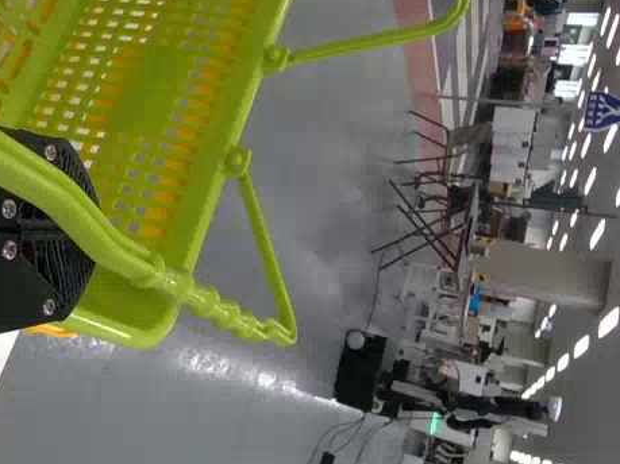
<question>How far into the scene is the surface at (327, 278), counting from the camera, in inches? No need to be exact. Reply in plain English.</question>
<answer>Along the camera's viewing axis, the surface at (327, 278) is 142 in out.</answer>
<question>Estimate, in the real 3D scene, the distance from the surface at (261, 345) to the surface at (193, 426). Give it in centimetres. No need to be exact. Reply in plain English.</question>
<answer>As the crow flies, the surface at (261, 345) to the surface at (193, 426) is 62 cm.</answer>
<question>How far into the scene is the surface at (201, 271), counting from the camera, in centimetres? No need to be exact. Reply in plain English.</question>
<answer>The surface at (201, 271) lies at roughly 211 cm from the camera.</answer>
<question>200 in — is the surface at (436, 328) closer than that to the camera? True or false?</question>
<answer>false</answer>
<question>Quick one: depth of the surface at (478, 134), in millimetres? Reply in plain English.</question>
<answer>The surface at (478, 134) is at a depth of 4852 mm.</answer>
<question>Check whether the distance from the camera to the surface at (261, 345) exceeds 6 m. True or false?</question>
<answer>false</answer>
